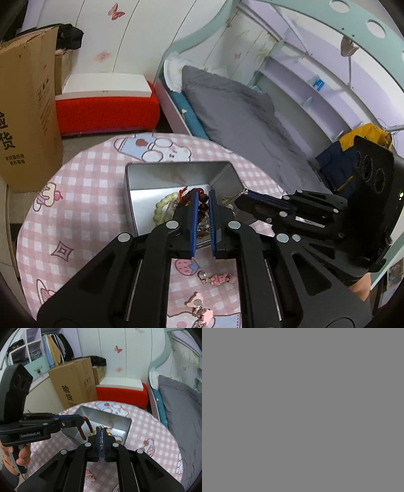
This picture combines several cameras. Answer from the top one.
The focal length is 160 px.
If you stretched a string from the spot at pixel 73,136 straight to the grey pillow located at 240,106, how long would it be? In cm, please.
129.3 centimeters

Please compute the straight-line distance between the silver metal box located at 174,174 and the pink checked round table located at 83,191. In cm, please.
12.7 centimeters

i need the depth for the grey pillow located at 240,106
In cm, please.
113.8 centimeters

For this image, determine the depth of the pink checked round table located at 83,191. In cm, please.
15.5 centimeters

